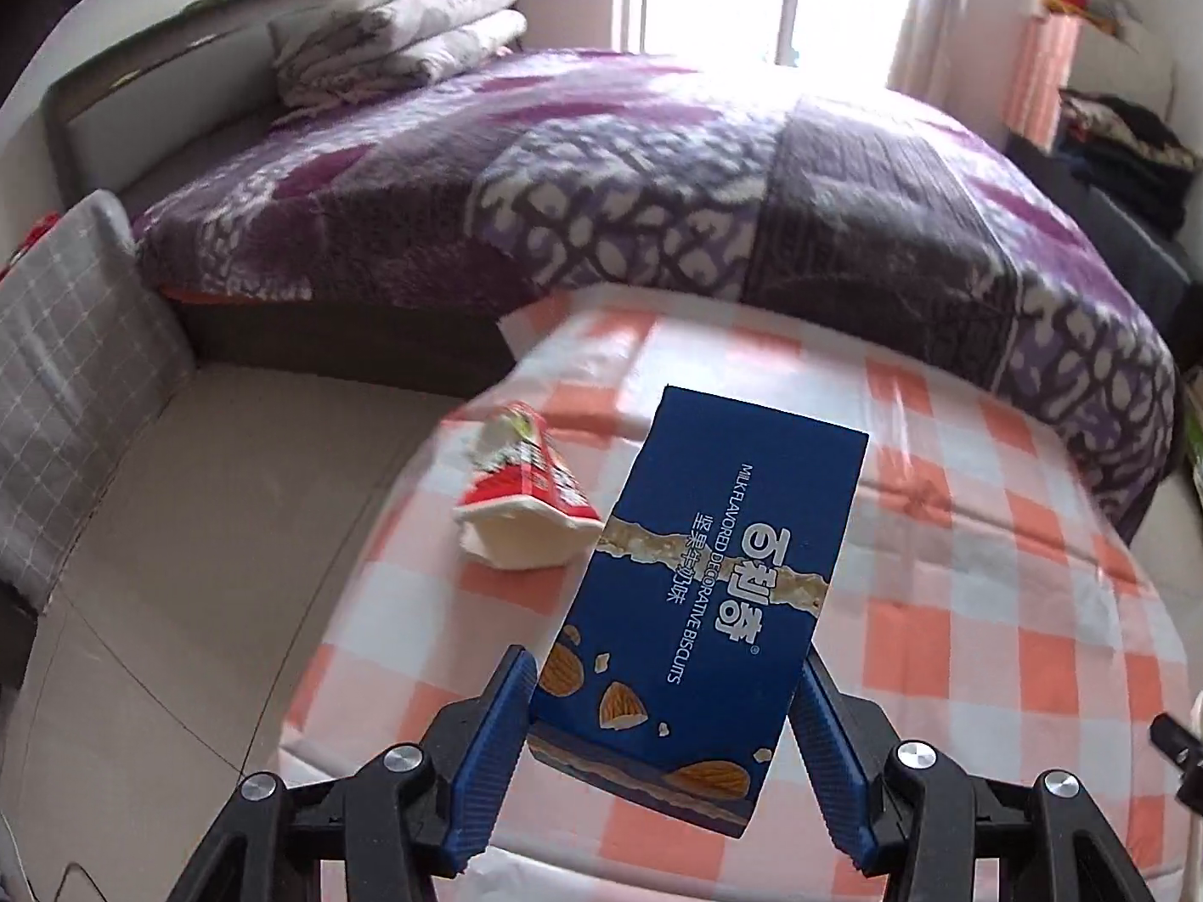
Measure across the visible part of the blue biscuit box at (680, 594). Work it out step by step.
Actual span ≈ 5.1 cm
Opposite edges: (589, 563), (809, 639)
Span in the image = sqrt((809 - 589)^2 + (639 - 563)^2) = 233 px
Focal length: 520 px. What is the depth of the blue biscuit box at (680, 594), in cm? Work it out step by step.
Depth = focal length * actual span / span in the image = 520 * 5.1 / 233 = 11.4 cm
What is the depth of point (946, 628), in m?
0.274
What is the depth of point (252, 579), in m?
0.540
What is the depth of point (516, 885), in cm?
19.4
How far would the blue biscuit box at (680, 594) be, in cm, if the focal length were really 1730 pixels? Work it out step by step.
Depth = focal length * actual span / span in the image = 1730 * 5.1 / 233 = 37.9 cm
